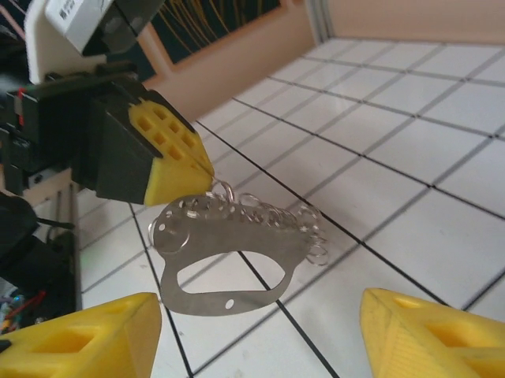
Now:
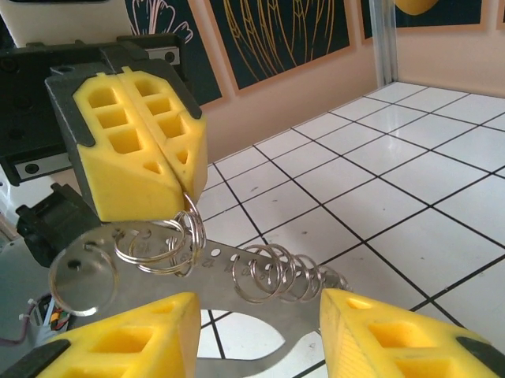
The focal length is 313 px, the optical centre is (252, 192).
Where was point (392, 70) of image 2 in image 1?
[327, 27]
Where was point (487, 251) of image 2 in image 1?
[409, 190]
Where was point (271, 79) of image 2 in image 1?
[204, 50]
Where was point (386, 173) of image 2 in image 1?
[323, 131]
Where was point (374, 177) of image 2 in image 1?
[311, 136]
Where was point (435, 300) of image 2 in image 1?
[366, 243]
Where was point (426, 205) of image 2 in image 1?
[357, 155]
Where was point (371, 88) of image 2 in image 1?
[308, 47]
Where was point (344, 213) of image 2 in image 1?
[282, 173]
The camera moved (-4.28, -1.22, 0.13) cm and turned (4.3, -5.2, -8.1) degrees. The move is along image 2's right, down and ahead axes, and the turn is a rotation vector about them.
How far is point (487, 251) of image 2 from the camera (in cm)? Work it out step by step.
Same point in image 1: (409, 190)
Lens distortion: small
Without the rotation = (409, 190) rotated by (-4.3, 5.2, 8.1) degrees = (444, 240)
Disparity in x = 444 - 487 = -43 px
Pixels from centre = 444 - 252 = 192 px
Depth = (focal length * move right - pixels from centre * move ahead) / disparity = (313 * (-4.28) - 192 * 0.13) / (-43) = (-1339.64 - 24.96) / (-43) = -1364.6 / (-43) = 31.7 cm
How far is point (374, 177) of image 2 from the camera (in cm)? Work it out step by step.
Same point in image 1: (311, 136)
Lens distortion: small
Without the rotation = (311, 136) rotated by (-4.3, 5.2, 8.1) degrees = (346, 170)
Disparity in x = 346 - 374 = -28 px
Pixels from centre = 346 - 252 = 94 px
Depth = (focal length * move right - pixels from centre * move ahead) / disparity = (313 * (-4.28) - 94 * 0.13) / (-28) = (-1339.64 - 12.22) / (-28) = -1351.86 / (-28) = 48.3 cm
